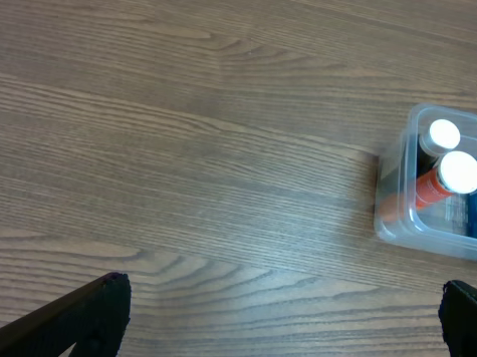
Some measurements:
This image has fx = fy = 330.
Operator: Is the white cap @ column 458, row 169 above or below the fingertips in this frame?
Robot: above
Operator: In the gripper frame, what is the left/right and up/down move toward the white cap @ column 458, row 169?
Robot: 137 millimetres right, then 34 millimetres down
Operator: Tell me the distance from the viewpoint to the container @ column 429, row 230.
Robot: ~277 millimetres
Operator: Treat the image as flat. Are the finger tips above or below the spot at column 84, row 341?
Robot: above
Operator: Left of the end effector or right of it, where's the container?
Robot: right
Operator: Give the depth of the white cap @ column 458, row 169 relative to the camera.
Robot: ~254 millimetres
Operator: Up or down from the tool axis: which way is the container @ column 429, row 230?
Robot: down
